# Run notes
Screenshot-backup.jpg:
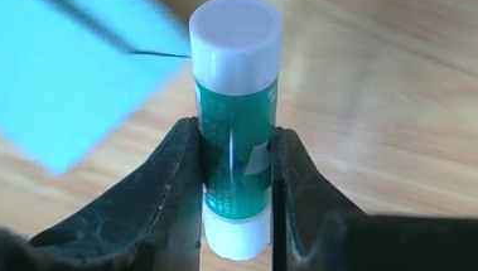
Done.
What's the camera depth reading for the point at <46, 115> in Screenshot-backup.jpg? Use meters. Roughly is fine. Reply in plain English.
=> Roughly 0.23 m from the viewpoint.
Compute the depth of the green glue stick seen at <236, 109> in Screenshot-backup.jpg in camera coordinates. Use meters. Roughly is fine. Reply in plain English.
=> Estimated at 0.12 m.
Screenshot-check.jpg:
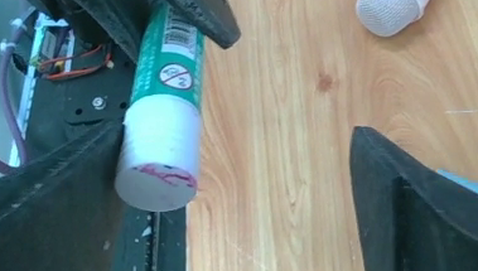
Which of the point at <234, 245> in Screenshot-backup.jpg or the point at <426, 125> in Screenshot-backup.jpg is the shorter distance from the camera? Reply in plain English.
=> Should be the point at <234, 245> in Screenshot-backup.jpg.
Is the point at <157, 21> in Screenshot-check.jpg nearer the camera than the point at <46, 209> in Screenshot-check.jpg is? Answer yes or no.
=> no
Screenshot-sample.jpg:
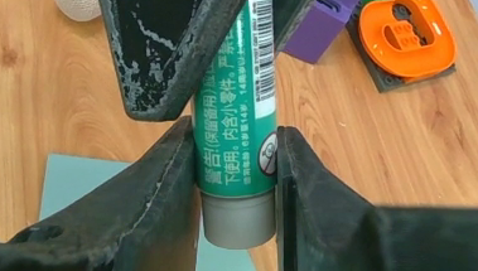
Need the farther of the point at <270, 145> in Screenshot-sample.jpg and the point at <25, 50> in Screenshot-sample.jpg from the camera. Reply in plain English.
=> The point at <25, 50> in Screenshot-sample.jpg sits farther back.
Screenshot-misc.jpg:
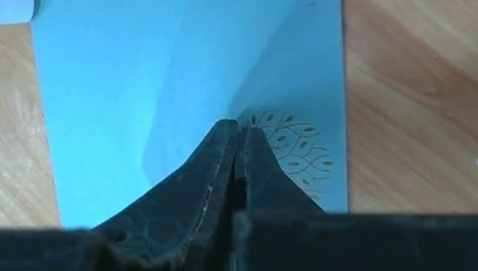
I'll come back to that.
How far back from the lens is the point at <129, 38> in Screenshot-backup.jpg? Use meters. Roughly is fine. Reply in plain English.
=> The depth is 0.19 m.
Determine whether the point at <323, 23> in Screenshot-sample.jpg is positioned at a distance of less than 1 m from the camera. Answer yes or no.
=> yes
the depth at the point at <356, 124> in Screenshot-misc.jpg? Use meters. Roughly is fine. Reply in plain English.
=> Looks like 0.15 m.
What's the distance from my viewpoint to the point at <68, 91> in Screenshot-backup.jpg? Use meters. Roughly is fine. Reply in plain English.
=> Approximately 0.22 m.
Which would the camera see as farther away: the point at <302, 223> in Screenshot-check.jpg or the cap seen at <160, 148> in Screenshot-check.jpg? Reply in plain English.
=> The point at <302, 223> in Screenshot-check.jpg lies farther out.
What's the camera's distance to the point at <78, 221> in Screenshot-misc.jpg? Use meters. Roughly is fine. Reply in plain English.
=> About 0.21 m.
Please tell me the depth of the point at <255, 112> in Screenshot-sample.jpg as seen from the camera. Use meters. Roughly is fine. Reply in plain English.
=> Maybe 0.12 m.
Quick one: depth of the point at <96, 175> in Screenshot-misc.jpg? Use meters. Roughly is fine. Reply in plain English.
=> That's 0.19 m.
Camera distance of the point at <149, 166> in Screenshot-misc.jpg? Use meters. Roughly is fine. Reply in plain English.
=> The depth is 0.18 m.
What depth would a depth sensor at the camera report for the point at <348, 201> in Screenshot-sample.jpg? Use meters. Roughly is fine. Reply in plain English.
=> Approximately 0.09 m.
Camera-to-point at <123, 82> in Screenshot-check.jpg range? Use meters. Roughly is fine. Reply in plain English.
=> I'd estimate 0.47 m.
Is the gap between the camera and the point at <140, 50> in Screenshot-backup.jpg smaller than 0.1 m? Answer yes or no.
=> no
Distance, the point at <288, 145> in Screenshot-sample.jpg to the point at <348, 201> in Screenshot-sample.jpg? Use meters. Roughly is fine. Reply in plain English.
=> Estimated: 0.03 m.
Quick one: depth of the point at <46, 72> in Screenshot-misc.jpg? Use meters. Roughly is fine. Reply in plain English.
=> Around 0.19 m.
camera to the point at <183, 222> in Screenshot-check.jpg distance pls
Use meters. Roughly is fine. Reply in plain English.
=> Estimated at 0.42 m.
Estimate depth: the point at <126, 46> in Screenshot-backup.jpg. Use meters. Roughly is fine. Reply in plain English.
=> Approximately 0.19 m.
